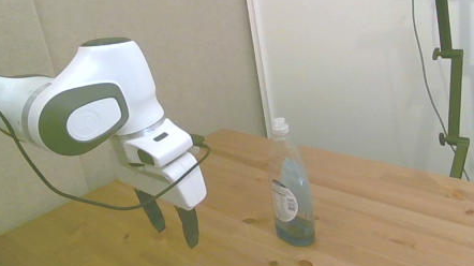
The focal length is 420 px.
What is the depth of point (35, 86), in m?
0.551
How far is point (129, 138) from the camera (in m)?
0.597
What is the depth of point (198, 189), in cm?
61.0
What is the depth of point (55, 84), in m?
0.529
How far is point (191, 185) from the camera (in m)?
0.601
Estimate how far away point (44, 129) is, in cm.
50.0
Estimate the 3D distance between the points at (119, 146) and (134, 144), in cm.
3.0
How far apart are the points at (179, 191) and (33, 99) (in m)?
0.221
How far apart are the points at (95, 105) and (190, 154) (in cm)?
15.0
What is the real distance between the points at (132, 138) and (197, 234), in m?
0.199
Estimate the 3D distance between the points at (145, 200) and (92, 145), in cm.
21.0
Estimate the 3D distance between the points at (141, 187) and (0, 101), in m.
0.236
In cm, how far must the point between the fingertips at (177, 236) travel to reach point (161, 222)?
4.3
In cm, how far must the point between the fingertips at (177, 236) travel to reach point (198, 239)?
4.9
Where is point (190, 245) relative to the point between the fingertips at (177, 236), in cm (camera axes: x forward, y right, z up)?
-4.0, 3.1, 0.1
